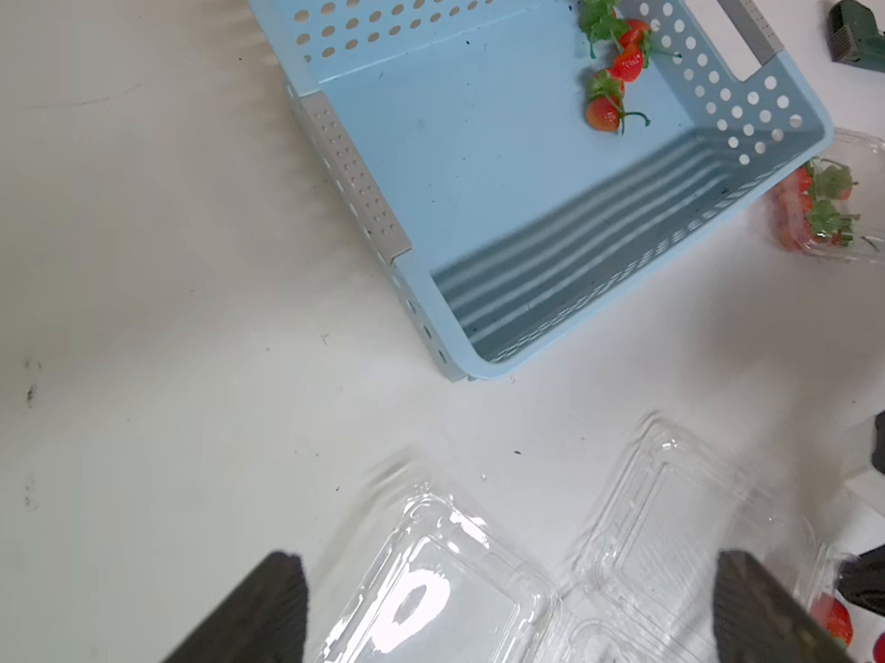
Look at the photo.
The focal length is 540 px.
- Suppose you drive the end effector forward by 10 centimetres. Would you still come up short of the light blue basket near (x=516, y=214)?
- Yes
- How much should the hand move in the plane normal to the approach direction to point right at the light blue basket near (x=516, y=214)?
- Right: 0.3 centimetres, down: 4.0 centimetres
